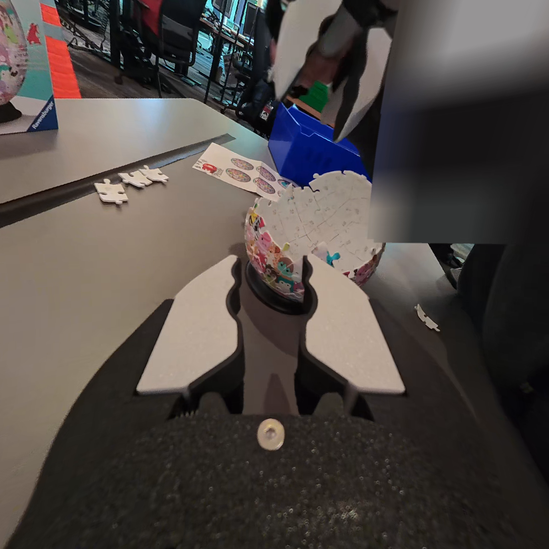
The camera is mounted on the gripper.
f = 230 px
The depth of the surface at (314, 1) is 15.5 centimetres.
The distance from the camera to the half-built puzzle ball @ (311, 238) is 25.7 centimetres.
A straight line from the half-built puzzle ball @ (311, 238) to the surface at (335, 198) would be 4.7 centimetres long.
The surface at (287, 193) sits 24.9 centimetres from the camera.
